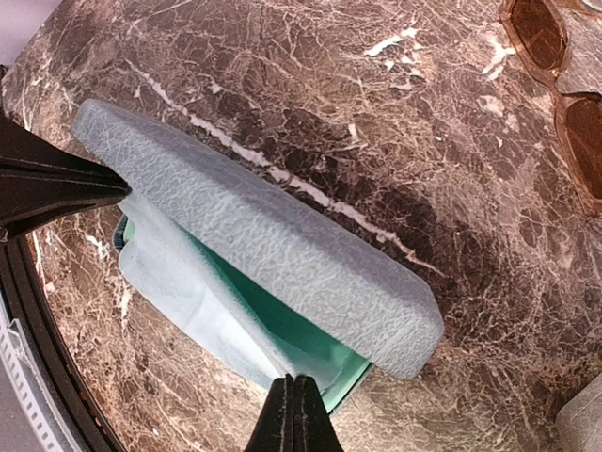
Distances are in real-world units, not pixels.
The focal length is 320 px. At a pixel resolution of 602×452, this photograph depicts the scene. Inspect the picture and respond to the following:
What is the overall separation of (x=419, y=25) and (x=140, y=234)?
0.207 metres

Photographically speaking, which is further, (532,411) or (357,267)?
(532,411)

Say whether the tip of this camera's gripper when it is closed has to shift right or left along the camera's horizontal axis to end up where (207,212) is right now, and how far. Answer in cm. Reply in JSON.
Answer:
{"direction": "left", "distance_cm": 2.4}

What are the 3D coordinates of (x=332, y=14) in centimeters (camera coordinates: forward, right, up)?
(17.9, 2.6, 13.8)

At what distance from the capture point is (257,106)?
7.18 inches

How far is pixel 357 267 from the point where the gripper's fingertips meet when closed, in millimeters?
46

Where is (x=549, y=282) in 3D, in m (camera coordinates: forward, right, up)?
(0.128, 0.133, -0.029)

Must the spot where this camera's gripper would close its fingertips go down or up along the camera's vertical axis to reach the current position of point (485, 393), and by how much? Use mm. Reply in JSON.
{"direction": "down", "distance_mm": 33}

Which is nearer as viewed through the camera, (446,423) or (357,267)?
(357,267)

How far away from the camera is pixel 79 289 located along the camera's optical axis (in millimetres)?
202

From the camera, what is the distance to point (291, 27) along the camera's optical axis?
185 mm

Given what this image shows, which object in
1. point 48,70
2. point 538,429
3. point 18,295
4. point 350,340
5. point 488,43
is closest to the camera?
point 350,340

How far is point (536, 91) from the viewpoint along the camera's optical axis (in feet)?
0.460

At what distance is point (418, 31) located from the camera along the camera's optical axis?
0.163 meters

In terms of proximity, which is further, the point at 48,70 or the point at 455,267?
the point at 48,70

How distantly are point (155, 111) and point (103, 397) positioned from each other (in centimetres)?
21.1

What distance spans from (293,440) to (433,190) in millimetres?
131

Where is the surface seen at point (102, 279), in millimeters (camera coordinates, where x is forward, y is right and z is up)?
(196, -132, -36)

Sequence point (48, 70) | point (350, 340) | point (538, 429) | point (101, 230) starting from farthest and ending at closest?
point (48, 70) > point (101, 230) > point (538, 429) > point (350, 340)

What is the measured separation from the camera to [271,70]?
0.184 meters

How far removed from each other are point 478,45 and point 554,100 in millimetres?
57

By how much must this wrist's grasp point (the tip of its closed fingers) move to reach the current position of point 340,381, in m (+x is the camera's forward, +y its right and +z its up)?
(0.041, 0.022, -0.019)

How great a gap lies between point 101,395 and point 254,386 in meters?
0.129

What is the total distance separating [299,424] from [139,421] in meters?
0.171

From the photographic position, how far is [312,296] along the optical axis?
77 millimetres

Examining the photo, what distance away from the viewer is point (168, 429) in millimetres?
170

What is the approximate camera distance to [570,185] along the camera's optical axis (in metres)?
0.130
